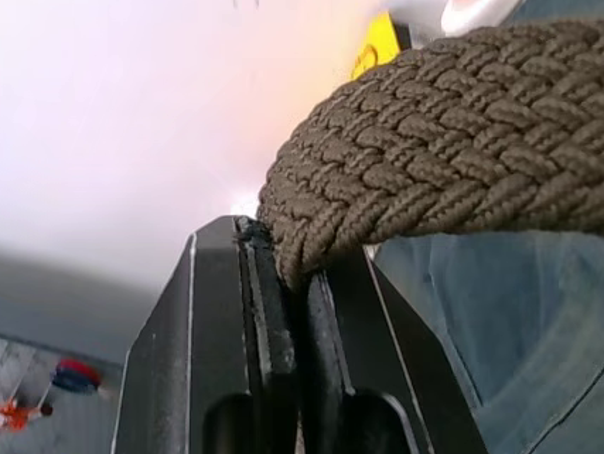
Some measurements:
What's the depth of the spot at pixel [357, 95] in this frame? Relative to the camera, the spot at pixel [357, 95] sits at a depth of 7.7 cm.
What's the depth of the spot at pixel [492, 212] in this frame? Relative to the camera, the spot at pixel [492, 212] sits at a depth of 6.7 cm.
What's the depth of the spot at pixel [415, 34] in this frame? Relative to the camera, the spot at pixel [415, 34] sits at a depth of 59.0 cm.
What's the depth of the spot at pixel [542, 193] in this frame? Relative to the camera, the spot at pixel [542, 193] sits at a depth of 6.6 cm.
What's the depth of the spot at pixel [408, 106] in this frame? Relative to the camera, the spot at pixel [408, 106] sits at a depth of 7.3 cm.
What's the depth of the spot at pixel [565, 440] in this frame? Relative to the camera, the spot at pixel [565, 440] sits at a depth of 25.8 cm.
